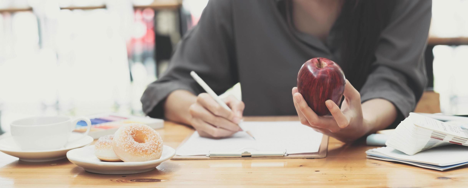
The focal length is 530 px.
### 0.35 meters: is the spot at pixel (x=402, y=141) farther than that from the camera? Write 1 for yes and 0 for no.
1

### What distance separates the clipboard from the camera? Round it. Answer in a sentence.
The picture puts the clipboard at a depth of 0.78 meters.

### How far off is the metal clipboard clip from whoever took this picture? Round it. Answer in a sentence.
The z-distance from the camera to the metal clipboard clip is 0.79 meters.

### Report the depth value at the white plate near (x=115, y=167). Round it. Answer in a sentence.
From the lens, the white plate near (x=115, y=167) is about 0.69 meters away.

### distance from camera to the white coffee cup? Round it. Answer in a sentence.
The white coffee cup has a depth from the camera of 0.77 meters.

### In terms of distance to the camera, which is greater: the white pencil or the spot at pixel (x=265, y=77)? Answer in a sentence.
Between the spot at pixel (x=265, y=77) and the white pencil, the one that lies farther from the camera is the spot at pixel (x=265, y=77).

